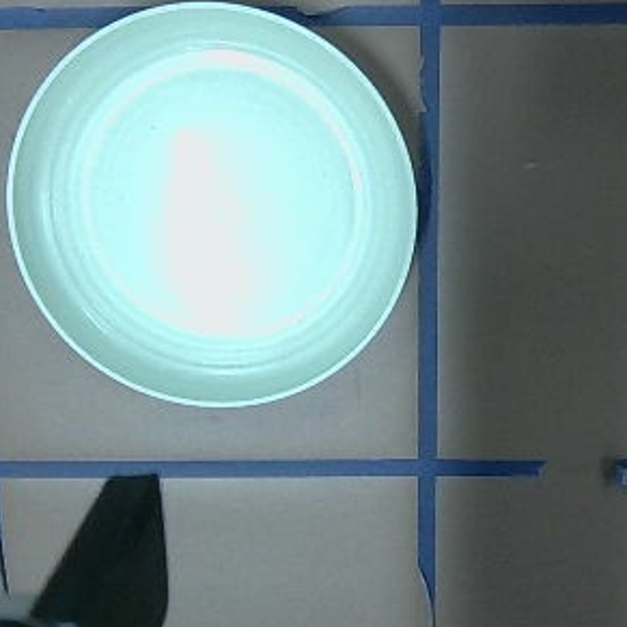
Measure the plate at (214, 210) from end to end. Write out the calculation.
True size ≈ 19.6 cm
Edge pixels: (7, 204), (414, 204)
Apparent size = 414 - 7 = 407 px
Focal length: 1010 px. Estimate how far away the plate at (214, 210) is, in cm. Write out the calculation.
Distance = focal length · true size / apparent size = 1010 · 19.6 / 407 = 48.6 cm
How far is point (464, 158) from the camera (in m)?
0.496
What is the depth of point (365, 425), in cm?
53.0
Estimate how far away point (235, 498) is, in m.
0.541
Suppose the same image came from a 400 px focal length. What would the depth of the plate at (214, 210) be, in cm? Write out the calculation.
Distance = focal length · true size / apparent size = 400 · 19.6 / 407 = 19.3 cm
